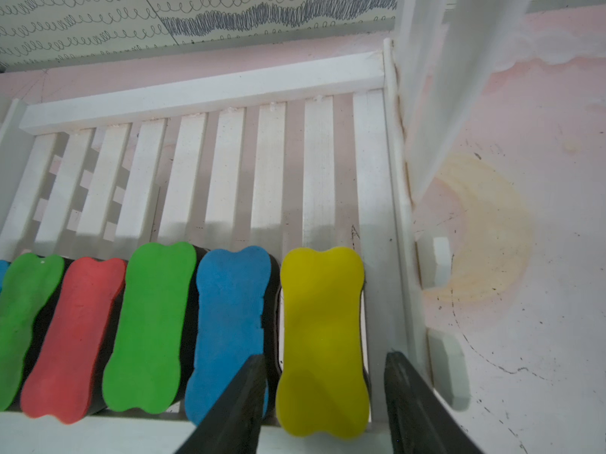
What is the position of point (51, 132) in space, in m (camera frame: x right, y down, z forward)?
(-0.194, -0.069, 0.212)

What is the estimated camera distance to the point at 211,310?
0.404 ft

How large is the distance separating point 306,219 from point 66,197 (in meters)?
0.17

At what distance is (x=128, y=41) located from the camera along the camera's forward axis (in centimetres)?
45.2

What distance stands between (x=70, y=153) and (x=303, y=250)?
20.1 cm

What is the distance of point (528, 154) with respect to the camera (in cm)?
25.2

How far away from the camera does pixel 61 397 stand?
127 millimetres

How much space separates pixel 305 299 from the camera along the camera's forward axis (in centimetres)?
11.4

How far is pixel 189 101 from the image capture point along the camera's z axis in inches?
7.09

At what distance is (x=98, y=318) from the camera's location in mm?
135

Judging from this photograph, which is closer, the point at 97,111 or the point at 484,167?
the point at 97,111

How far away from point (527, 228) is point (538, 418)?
15.2 cm

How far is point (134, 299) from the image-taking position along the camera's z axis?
0.13 m

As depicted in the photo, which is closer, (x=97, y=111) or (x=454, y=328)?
(x=97, y=111)

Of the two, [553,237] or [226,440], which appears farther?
[553,237]

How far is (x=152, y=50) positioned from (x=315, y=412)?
1.789 ft

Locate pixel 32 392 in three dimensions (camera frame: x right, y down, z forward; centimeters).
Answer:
(-12.7, 7.3, 13.1)

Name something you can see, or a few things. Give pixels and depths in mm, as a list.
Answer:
- yellow-topped shelf eraser [322, 342]: 108 mm
